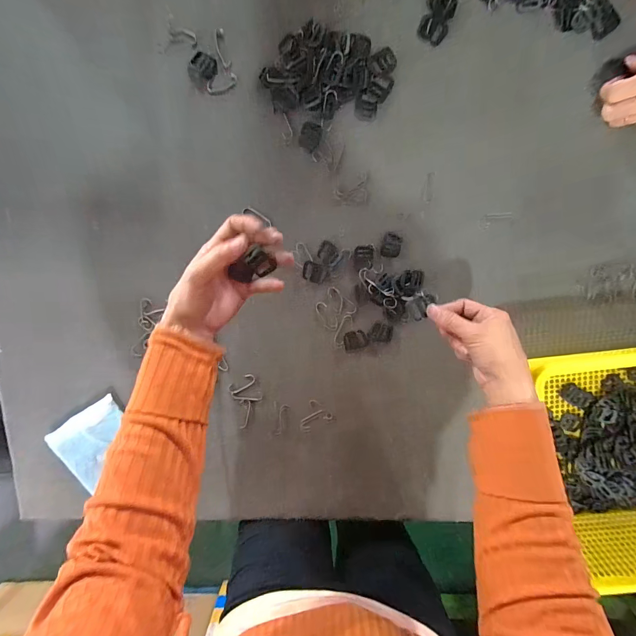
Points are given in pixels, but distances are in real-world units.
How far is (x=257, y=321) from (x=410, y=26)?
0.41 metres

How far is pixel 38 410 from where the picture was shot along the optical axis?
482 mm

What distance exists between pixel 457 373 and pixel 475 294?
11.2 centimetres

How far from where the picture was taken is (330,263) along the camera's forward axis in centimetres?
43.8

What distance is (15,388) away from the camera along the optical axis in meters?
0.48

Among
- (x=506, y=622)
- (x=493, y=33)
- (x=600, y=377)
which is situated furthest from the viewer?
(x=600, y=377)

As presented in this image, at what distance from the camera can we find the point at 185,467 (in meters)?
0.29

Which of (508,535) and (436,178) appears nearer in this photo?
(508,535)

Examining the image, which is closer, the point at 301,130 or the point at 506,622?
the point at 506,622

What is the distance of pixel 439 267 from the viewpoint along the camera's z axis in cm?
44.0

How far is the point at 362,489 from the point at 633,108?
587 mm

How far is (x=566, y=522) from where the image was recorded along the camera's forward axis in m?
0.27

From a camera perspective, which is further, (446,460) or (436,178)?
(446,460)

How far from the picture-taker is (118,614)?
20.6cm

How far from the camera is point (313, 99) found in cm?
40.5

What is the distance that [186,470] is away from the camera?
29.1 centimetres

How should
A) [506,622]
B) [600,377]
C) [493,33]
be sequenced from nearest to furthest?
[506,622]
[493,33]
[600,377]

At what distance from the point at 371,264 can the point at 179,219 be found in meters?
0.26

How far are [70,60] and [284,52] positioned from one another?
265mm

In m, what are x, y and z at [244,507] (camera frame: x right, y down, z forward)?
(-0.111, 0.285, 0.500)

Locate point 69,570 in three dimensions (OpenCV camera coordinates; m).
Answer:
(-0.169, 0.171, 0.225)

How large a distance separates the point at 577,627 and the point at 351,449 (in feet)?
0.93

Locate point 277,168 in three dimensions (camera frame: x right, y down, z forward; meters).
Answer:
(-0.051, -0.192, 0.426)
